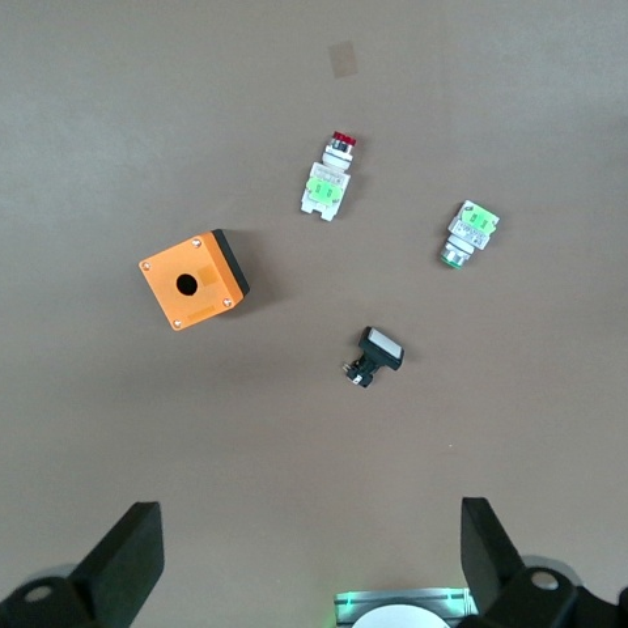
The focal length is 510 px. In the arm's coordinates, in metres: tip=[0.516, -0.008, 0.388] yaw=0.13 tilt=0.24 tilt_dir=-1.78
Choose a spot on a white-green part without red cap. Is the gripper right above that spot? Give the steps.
White-green part without red cap: at (471, 228)
Going straight down, the gripper lands at: (366, 263)
Offset right in the picture ≈ 0.106 m
Offset up in the picture ≈ 0.040 m
Picture right, in the arm's axes = (cos(yaw), sin(yaw)) = (cos(0.13), sin(0.13)) = (0.992, 0.130)
Picture up, in the arm's axes = (-sin(yaw), cos(yaw)) = (-0.130, 0.992)
Move = offset right × picture right + offset up × picture up = 0.106 × (0.992, 0.130) + 0.040 × (-0.130, 0.992) = (0.100, 0.053) m
New position = tip + move = (0.516, -0.008) + (0.100, 0.053) = (0.616, 0.045) m
Distance to move = √(0.100² + 0.053²) = 0.113 m
Lined up (within 0.02 m)? 0.113 ≥ 0.02, so no
